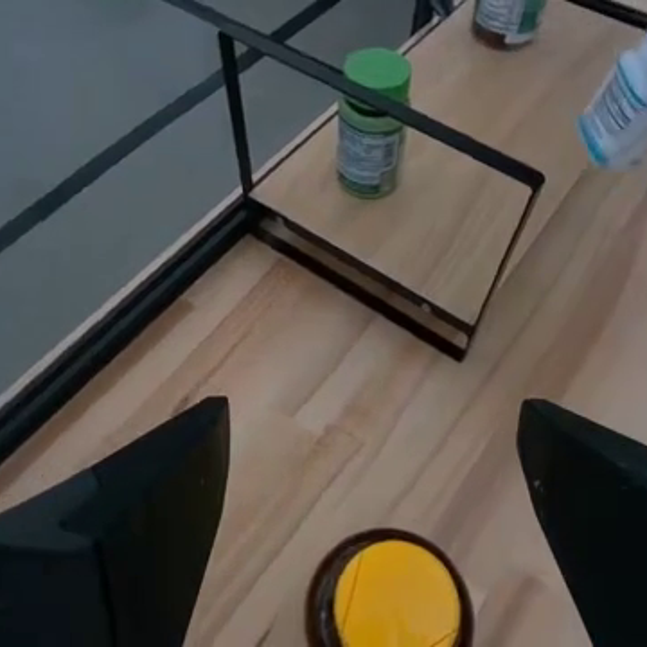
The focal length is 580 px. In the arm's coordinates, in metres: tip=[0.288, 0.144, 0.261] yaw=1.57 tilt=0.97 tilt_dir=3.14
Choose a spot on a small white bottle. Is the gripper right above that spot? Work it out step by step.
Small white bottle: pixel (635, 108)
Spot straight below the gripper: (356, 589)
Gap right in the image ≈ 0.182 m
Gap up in the image ≈ 0.281 m
Image right, in the arm's axes = (cos(yaw), sin(yaw)) = (cos(1.57), sin(1.57)) = (0.001, 1.000)
Image up, in the arm's axes = (-sin(yaw), cos(yaw)) = (-1.000, 0.001)
Move = gap right × image right + gap up × image up = 0.182 × (0.001, 1.000) + 0.281 × (-1.000, 0.001) = (-0.281, 0.182) m
New position = tip + move = (0.288, 0.144) + (-0.281, 0.182) = (0.007, 0.326) m
Distance to move = √((-0.281)² + 0.182²) = 0.335 m
Lined up (within 0.02 m)? 0.335 ≥ 0.02, so no
